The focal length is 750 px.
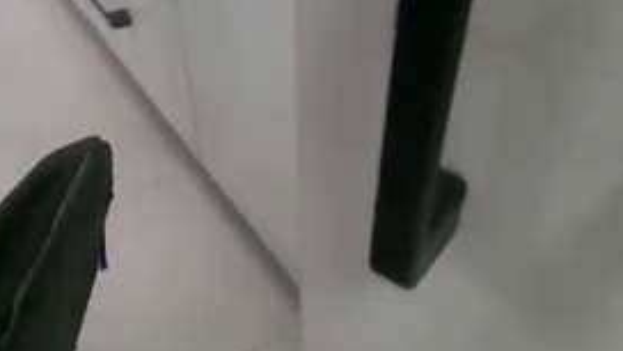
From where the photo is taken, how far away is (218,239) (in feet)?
2.919

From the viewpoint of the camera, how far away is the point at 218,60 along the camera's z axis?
2.118 feet

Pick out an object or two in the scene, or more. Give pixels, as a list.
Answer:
- black handle (438, 26)

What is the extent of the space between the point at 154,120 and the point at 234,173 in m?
0.327

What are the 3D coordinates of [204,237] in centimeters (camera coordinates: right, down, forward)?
(-12.5, 7.3, 89.0)

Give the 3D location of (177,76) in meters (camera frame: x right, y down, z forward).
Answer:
(-0.135, -0.100, 0.765)

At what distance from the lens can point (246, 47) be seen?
22.75 inches

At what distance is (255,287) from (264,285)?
11 mm

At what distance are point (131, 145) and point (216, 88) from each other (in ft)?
1.146

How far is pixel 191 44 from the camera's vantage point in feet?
2.261

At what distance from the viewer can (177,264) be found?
86.7 centimetres

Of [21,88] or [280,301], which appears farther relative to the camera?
[21,88]

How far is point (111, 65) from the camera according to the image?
108.2cm

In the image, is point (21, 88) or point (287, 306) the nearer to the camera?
point (287, 306)

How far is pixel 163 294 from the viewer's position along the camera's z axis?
0.843 meters

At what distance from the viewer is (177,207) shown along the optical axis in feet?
3.022

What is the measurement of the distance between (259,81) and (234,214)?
35.4 centimetres
